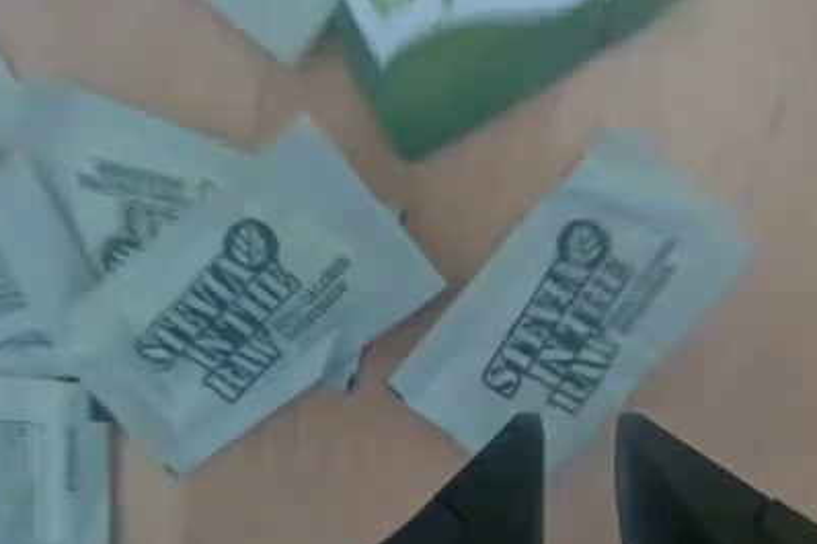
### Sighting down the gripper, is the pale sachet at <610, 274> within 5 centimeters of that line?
yep

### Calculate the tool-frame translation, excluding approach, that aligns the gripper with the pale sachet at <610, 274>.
right 0.8 centimeters, up 2.7 centimeters

